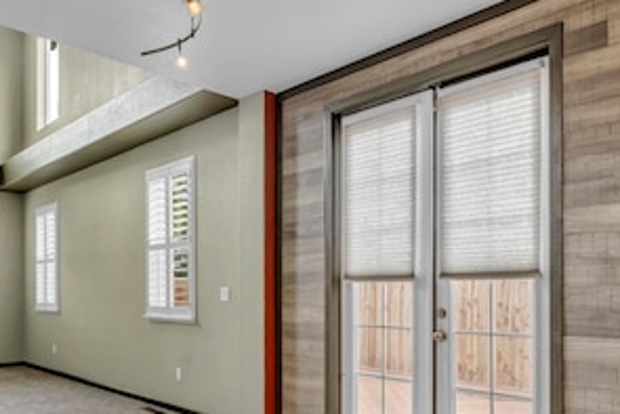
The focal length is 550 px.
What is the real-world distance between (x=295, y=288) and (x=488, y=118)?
1.83 m

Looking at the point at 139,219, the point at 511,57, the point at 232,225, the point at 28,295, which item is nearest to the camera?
the point at 511,57

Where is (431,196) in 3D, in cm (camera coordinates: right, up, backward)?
(76, 4, -348)

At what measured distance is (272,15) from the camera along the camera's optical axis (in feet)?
11.1

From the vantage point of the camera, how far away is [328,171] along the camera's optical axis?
13.3 feet

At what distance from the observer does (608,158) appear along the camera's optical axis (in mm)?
2706

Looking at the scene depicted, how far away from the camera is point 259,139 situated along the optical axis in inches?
177

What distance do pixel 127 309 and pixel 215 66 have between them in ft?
10.8

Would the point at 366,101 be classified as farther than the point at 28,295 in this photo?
No

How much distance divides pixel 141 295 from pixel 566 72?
15.1 ft

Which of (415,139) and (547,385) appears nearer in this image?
(547,385)

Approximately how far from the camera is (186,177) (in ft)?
18.1

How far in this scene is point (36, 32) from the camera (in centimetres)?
357

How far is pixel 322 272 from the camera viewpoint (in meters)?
3.96

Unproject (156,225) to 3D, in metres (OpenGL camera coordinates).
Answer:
(-1.60, -0.24, -5.80)

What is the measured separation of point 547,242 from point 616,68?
34.3 inches

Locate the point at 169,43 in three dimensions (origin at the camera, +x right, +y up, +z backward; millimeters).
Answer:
(-894, 1002, -3732)

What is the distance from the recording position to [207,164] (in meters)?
5.23

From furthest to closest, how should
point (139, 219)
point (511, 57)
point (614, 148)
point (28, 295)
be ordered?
point (28, 295), point (139, 219), point (511, 57), point (614, 148)

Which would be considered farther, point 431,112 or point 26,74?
point 26,74

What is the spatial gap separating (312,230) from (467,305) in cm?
132

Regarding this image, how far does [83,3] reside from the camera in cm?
323

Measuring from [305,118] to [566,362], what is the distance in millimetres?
2515
